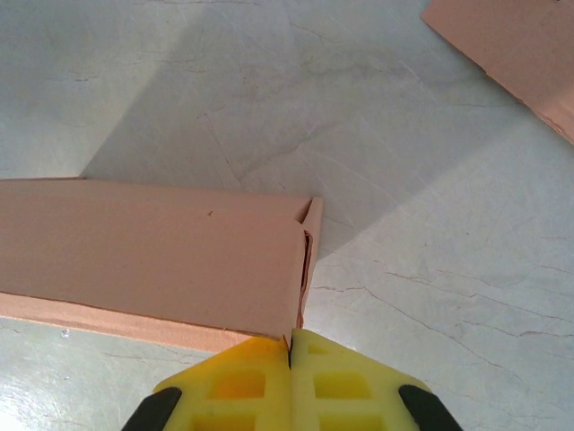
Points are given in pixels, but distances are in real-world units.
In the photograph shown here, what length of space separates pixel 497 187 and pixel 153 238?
6.90 inches

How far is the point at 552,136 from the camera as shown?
7.02 inches

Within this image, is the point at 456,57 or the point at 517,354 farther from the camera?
the point at 517,354

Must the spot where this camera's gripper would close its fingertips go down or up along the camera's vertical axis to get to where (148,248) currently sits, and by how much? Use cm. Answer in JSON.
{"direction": "up", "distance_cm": 2.7}

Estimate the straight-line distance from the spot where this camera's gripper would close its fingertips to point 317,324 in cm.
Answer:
12.6

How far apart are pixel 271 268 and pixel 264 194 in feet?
0.388

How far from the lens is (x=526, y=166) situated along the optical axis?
0.182m

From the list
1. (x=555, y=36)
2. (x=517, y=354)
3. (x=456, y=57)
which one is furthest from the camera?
(x=517, y=354)

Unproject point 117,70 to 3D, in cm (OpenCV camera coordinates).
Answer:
(-9.8, -8.6, 20.6)

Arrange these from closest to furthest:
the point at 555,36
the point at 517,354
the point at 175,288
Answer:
the point at 175,288
the point at 555,36
the point at 517,354

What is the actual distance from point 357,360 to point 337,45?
0.546 feet

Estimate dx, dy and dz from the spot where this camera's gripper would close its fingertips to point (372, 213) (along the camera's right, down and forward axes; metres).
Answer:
(0.049, -0.037, 0.105)

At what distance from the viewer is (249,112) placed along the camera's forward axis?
0.199 meters

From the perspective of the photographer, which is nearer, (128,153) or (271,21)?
(271,21)

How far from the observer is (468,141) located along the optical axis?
18.5cm

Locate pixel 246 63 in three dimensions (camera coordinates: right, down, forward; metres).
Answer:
(-0.020, -0.085, 0.195)

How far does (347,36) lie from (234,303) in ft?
0.530

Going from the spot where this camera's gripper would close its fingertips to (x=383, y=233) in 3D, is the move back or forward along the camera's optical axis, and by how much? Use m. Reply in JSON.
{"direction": "forward", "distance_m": 0.106}

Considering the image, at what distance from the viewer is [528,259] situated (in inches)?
7.48

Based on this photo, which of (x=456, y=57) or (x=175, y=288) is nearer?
(x=175, y=288)

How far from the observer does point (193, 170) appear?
20.9 cm

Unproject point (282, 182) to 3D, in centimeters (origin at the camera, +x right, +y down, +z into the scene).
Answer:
(0.0, -2.0, 20.3)

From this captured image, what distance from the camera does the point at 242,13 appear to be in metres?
0.191

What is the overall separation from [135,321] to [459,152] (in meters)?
0.176

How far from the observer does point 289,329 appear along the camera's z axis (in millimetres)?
80

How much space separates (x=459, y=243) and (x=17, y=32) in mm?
288

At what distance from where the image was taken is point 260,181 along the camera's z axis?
8.05 inches
